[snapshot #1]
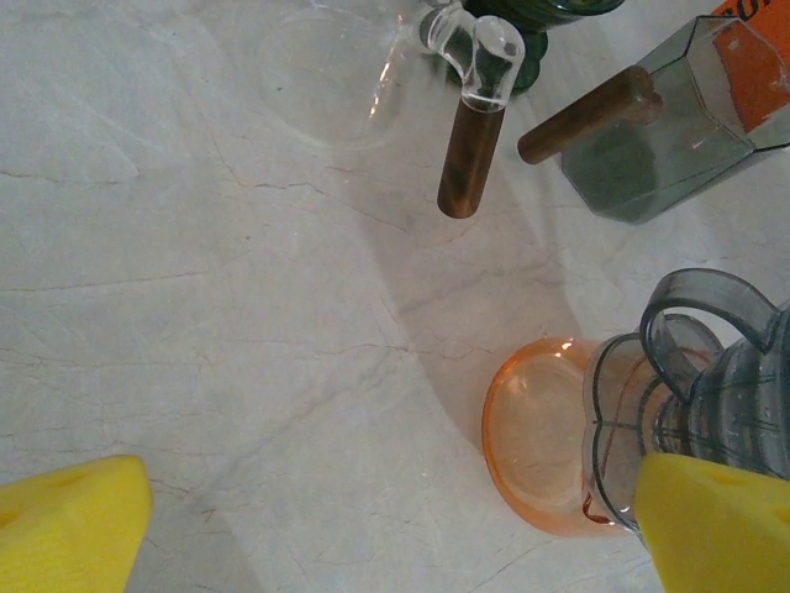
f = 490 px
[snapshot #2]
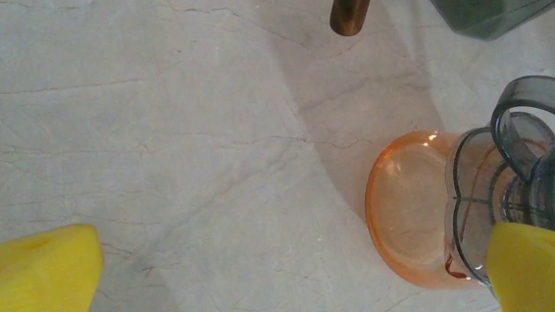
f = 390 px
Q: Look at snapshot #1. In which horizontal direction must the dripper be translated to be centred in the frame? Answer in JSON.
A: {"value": "left"}
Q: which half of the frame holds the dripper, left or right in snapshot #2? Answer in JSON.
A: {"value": "right"}
